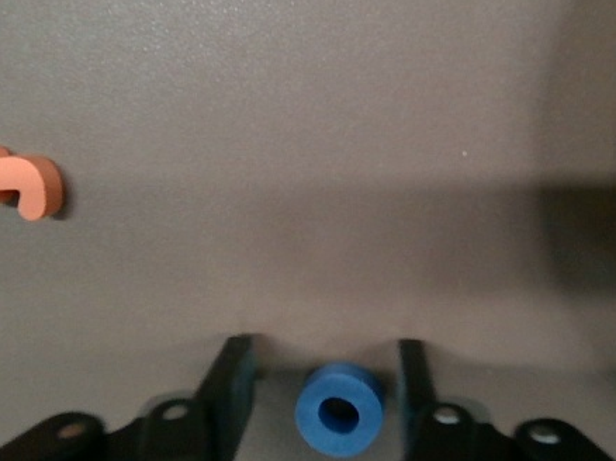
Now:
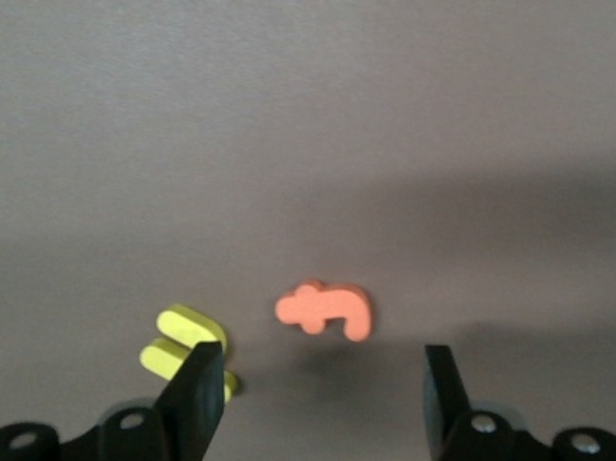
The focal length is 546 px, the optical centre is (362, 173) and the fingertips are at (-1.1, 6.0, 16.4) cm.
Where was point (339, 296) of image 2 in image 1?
[15, 165]
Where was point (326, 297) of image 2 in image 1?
[0, 164]
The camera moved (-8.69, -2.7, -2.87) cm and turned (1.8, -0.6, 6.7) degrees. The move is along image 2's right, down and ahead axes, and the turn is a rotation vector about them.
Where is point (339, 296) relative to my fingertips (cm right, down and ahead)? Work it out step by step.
Same point in image 1: (15, 165)
Lens distortion: small
Without the rotation = (15, 165) rotated by (-1.8, 0.6, -6.7) degrees = (25, 222)
Disparity in x = 25 − 339 = -314 px
Pixels from centre = 25 − 362 = -337 px
Depth = (focal length × move right − pixels from centre × move ahead) ÷ disparity = (546 × (-8.69) − (-337) × (-2.87)) ÷ (-314) = (-4744.74 − 967.19) ÷ (-314) = -5711.93 ÷ (-314) = 18.2 cm
Right of the camera = (x − centre x) × depth ÷ focal length = (339 − 362) × 18.2 ÷ 546 = -0.8 cm
Down from the camera = (y − centre y) × depth ÷ focal length = (296 − 173) × 18.2 ÷ 546 = 4.1 cm
From the fingertips = (right, down, depth) − fingertips = (-0.8, 4.1, 18.2) − (-1.1, 6.0, 16.4) = (0.3, -1.9, 1.8) cm
Between the fingers? no
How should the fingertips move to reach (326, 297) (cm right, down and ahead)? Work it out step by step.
Same point in image 1: (0, 164)
Lens distortion: small
Without the rotation = (0, 164) rotated by (-1.8, 0.6, -6.7) degrees = (10, 223)
Disparity in x = 10 − 326 = -316 px
Pixels from centre = 10 − 362 = -352 px
Depth = (focal length × move right − pixels from centre × move ahead) ÷ disparity = (546 × (-8.69) − (-352) × (-2.87)) ÷ (-316) = (-4744.74 − 1010.24) ÷ (-316) = -5754.98 ÷ (-316) = 18.2 cm
Right of the camera = (x − centre x) × depth ÷ focal length = (326 − 362) × 18.2 ÷ 546 = -1.2 cm
Down from the camera = (y − centre y) × depth ÷ focal length = (297 − 173) × 18.2 ÷ 546 = 4.1 cm
From the fingertips = (right, down, depth) − fingertips = (-1.2, 4.1, 18.2) − (-1.1, 6.0, 16.4) = (-0.1, -1.9, 1.8) cm
Between the fingers? no
